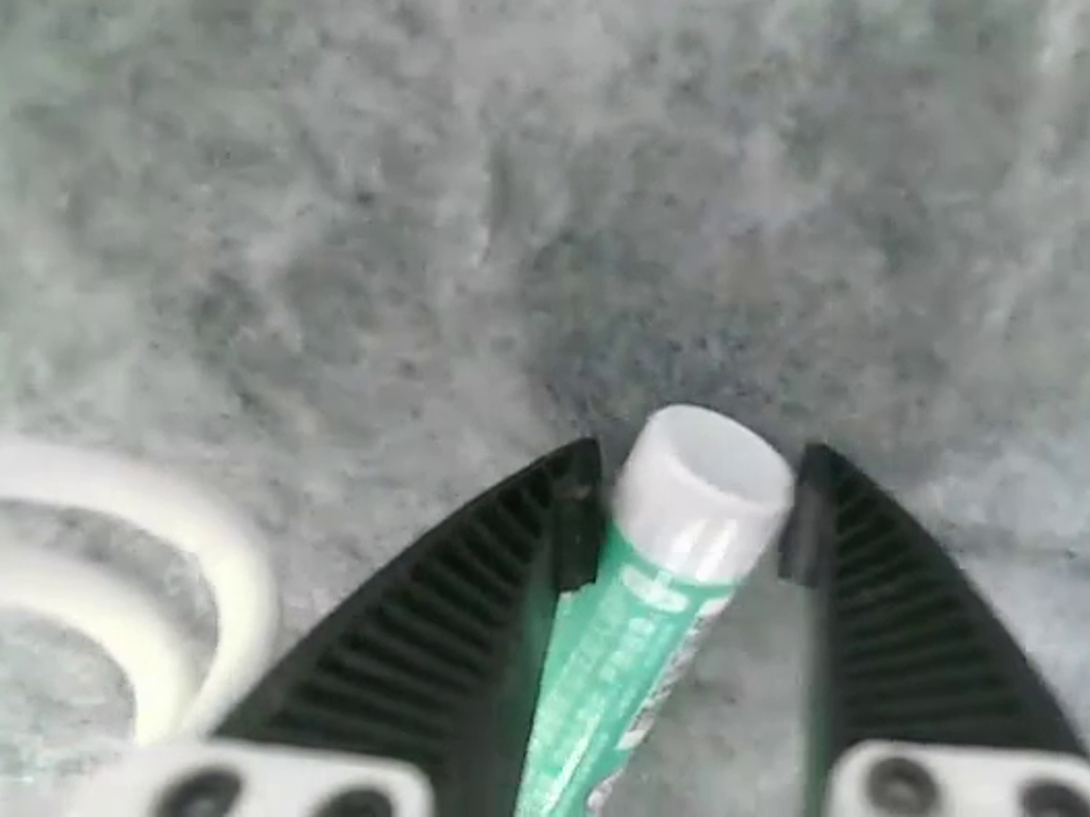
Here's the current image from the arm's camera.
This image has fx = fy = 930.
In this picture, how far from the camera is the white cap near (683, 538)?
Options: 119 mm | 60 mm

119 mm

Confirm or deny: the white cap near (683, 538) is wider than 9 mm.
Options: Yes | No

Yes

